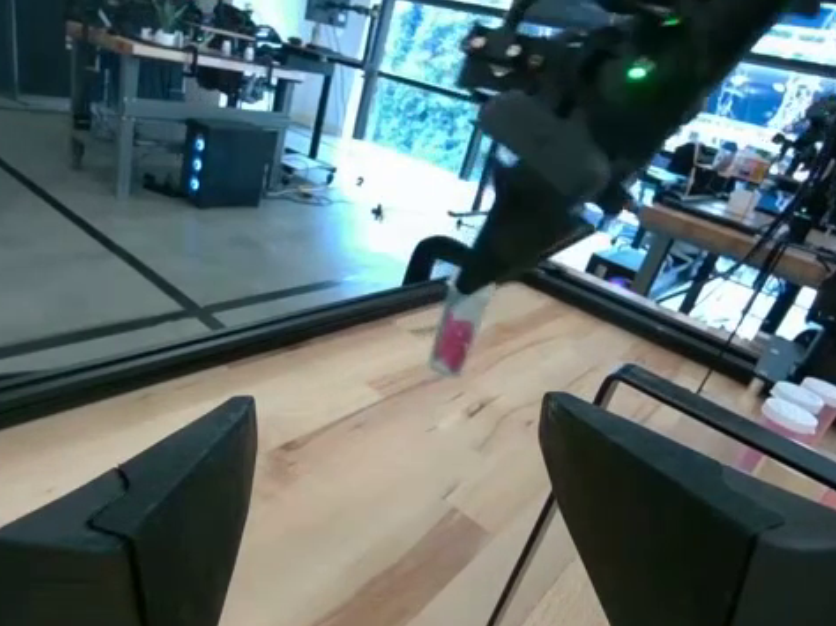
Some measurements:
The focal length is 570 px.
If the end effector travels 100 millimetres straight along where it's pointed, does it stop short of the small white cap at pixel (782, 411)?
Yes.
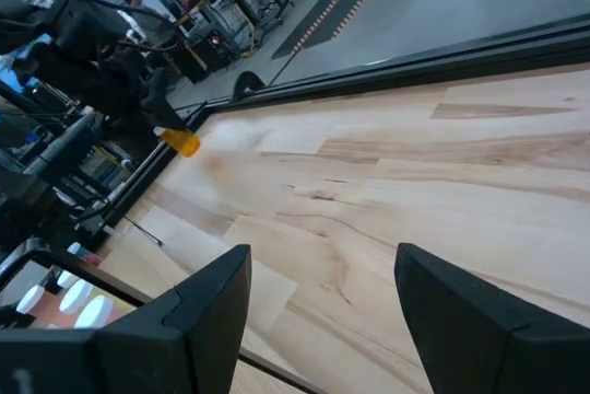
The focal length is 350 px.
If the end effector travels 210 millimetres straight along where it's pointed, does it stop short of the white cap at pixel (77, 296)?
No.
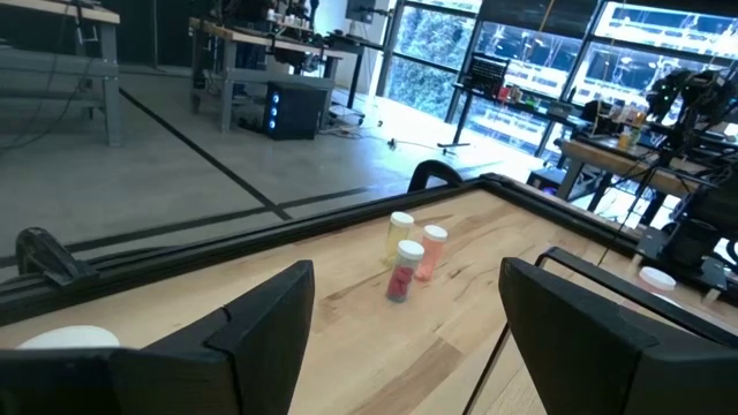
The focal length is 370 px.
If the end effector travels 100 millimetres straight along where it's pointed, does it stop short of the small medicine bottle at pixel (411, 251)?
Yes.
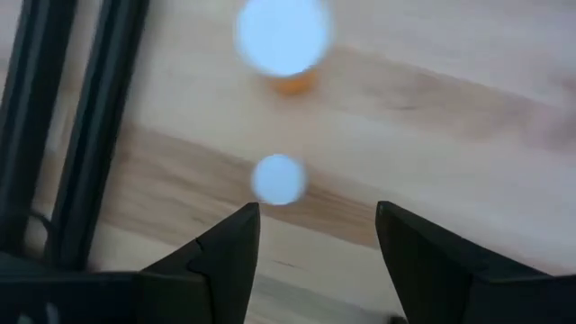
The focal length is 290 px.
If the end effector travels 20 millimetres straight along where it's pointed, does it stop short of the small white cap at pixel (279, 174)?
Yes.
